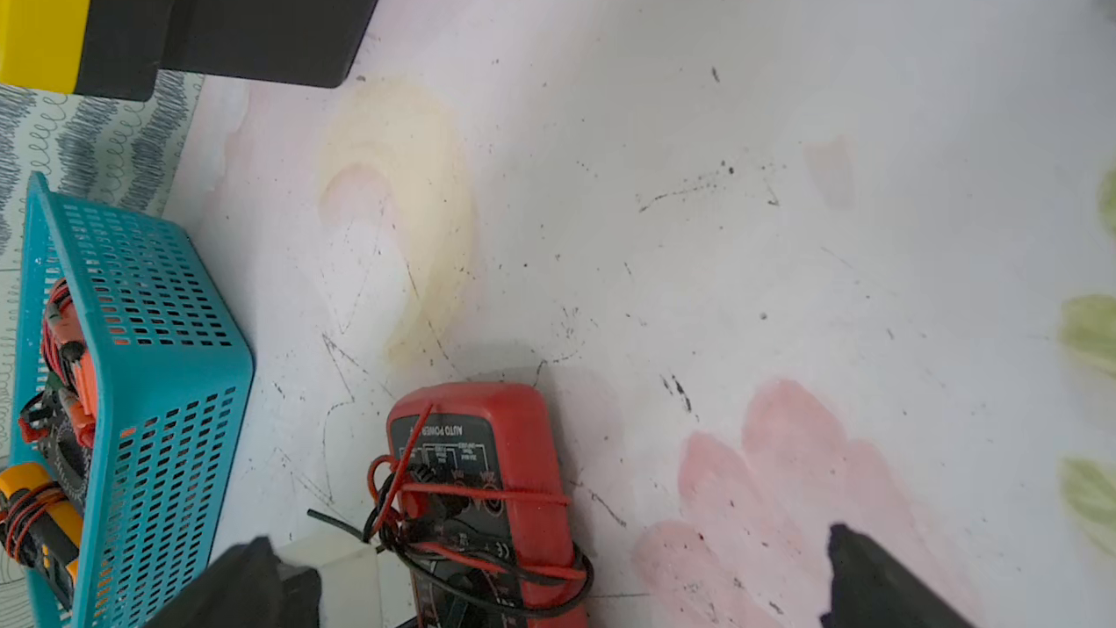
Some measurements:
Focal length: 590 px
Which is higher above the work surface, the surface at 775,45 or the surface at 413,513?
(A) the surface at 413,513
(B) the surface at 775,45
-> (A) the surface at 413,513
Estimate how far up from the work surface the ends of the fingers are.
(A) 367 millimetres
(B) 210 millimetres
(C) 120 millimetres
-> (C) 120 millimetres
